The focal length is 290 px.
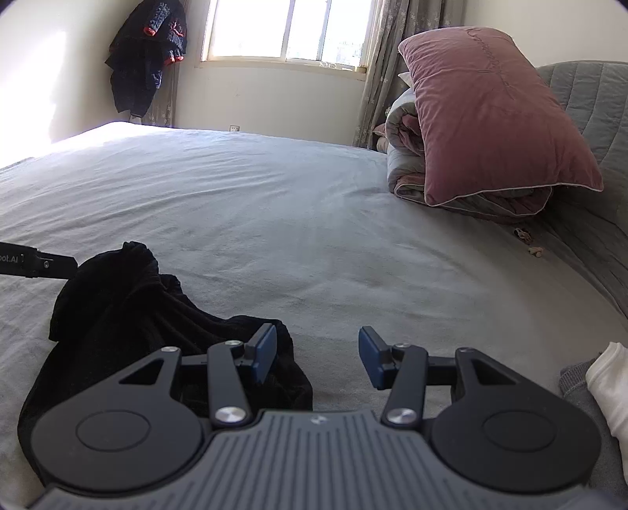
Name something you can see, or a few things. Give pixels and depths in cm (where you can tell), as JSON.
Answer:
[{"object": "white cloth", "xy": [610, 385]}, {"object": "black garment", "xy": [130, 314], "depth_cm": 23.8}, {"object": "window", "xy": [286, 29]}, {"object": "dark jacket", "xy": [149, 59], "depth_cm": 152.6}]

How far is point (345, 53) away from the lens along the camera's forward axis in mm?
1969

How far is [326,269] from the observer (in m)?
0.377

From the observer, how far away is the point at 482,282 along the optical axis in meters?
0.393

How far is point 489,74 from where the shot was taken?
1.511ft

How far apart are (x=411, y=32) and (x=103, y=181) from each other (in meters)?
2.170

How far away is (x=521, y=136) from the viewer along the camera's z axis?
0.418m

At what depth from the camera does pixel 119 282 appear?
24.5cm

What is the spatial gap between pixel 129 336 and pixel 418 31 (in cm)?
244.7

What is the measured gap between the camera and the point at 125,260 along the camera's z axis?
0.843ft

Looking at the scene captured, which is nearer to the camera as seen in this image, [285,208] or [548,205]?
[285,208]

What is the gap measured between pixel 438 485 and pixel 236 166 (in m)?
0.791

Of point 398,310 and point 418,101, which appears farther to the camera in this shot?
point 418,101

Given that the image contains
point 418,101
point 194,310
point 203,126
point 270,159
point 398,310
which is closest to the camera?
point 194,310

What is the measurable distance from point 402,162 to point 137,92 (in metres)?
2.104

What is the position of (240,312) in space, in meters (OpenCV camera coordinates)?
(-0.078, 0.053, 0.288)

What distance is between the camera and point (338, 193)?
0.659 metres

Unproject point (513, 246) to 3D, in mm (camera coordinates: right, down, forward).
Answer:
(444, -32, 552)
